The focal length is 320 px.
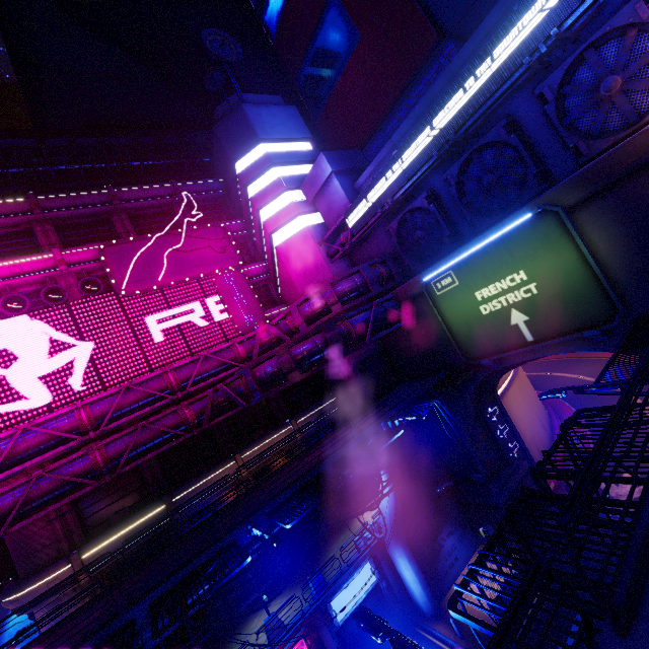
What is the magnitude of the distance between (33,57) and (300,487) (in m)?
62.5

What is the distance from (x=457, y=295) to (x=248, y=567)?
53.3ft

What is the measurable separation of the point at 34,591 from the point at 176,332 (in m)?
16.0

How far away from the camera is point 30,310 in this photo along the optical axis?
871 inches

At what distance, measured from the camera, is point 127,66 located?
47.4 meters

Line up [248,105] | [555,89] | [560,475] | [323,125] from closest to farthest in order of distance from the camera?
[560,475]
[555,89]
[248,105]
[323,125]

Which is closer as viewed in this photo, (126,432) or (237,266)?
(126,432)

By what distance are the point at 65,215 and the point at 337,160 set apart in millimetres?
21123

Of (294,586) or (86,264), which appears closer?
(294,586)

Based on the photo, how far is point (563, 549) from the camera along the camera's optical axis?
674 cm

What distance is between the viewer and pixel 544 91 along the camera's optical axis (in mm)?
14211

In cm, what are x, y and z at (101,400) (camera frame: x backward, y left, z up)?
(-2125, 1458, -495)

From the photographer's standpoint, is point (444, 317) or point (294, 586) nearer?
point (444, 317)

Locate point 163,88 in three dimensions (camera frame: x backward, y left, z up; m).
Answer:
(-52.97, 26.24, 38.49)

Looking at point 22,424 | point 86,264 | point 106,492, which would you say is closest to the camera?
point 22,424

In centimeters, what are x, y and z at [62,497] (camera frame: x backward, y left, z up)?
(-1911, 1544, -1018)

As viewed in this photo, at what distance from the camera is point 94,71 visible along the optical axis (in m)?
46.0

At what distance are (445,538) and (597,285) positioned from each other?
735 inches

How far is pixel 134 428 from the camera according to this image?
19.5 m

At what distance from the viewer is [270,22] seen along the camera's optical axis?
34625mm

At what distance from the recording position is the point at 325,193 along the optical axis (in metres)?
26.5

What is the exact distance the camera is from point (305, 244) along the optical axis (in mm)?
27719

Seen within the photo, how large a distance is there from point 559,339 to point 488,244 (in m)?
5.31
